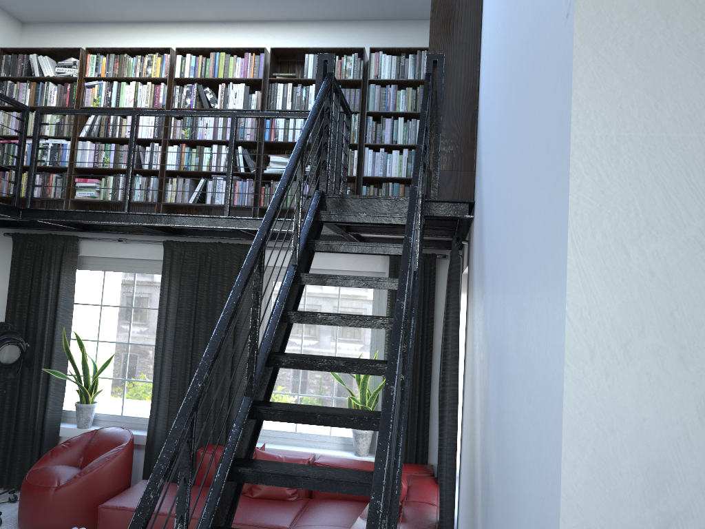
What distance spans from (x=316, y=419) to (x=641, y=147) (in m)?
1.76

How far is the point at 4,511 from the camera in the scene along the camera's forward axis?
512 centimetres

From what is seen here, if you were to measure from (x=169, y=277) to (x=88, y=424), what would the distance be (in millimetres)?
1563

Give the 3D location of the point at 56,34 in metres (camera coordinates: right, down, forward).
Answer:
(-2.97, -2.07, 6.13)

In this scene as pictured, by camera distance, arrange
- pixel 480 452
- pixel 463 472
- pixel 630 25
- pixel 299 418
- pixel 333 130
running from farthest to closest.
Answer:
pixel 333 130, pixel 463 472, pixel 299 418, pixel 480 452, pixel 630 25

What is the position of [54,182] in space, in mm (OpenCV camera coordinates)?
(-2773, -538, 5681)

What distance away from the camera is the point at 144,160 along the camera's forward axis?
18.4 feet

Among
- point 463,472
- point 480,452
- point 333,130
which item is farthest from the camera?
point 333,130

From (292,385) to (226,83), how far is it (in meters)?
2.84

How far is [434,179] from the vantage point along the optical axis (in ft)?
11.0

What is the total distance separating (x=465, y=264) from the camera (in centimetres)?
426

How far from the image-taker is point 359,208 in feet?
11.0

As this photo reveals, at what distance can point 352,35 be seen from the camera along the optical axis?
568 centimetres

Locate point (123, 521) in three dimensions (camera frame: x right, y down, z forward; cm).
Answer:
(-165, 203, 440)

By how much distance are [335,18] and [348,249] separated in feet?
11.1

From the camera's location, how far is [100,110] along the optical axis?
194 inches

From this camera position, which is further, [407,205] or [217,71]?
[217,71]

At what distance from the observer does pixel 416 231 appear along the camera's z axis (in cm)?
278

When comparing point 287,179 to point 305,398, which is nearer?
point 287,179

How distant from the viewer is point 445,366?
145 inches

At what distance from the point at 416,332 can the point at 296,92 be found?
7.75 feet

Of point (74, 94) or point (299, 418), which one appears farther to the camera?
point (74, 94)

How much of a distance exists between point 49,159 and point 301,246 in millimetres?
3846
